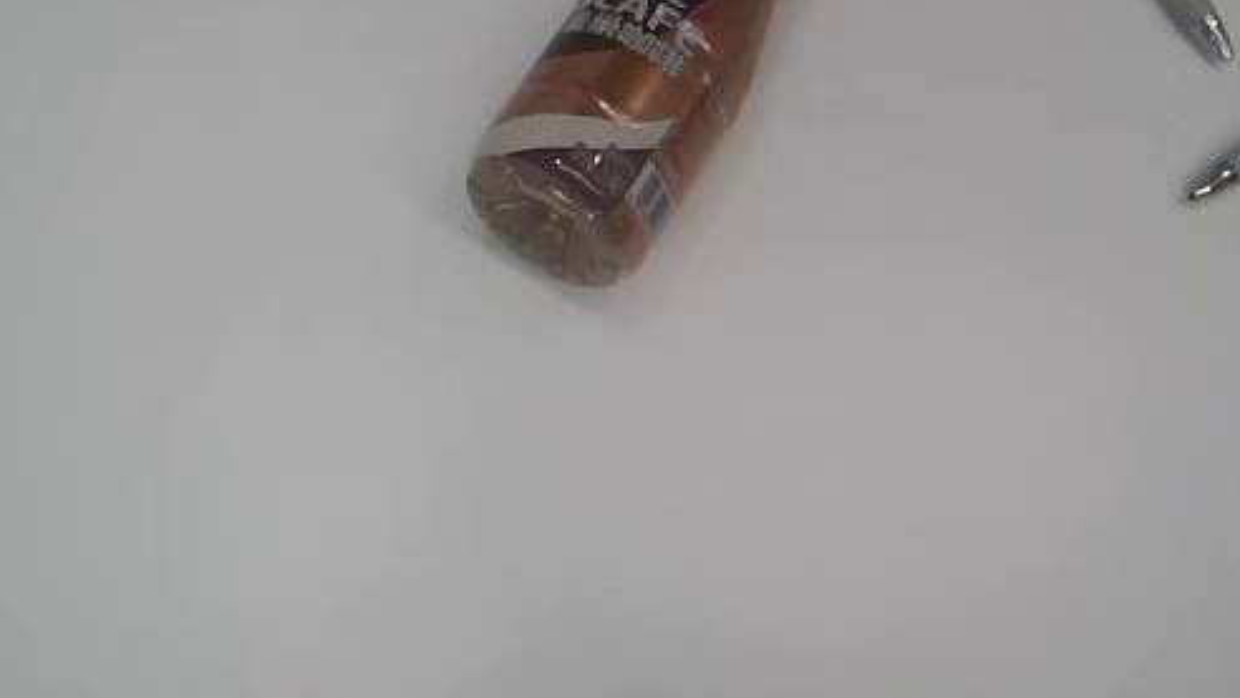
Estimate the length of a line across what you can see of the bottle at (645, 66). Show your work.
Real size ≈ 5.5 cm
Endpoints: (570, 13), (727, 123)
Size in pixels = sqrt((727 - 570)^2 + (123 - 13)^2) = 192 px
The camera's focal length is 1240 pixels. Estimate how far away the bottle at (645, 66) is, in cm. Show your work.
Distance from the camera = focal length * real size / size in pixels = 1240 * 5.5 / 192 = 35.5 cm
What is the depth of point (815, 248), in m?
0.40
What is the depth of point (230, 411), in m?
0.37
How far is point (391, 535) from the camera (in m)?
0.37
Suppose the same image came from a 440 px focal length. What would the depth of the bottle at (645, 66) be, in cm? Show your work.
Distance from the camera = focal length * real size / size in pixels = 440 * 5.5 / 192 = 12.6 cm
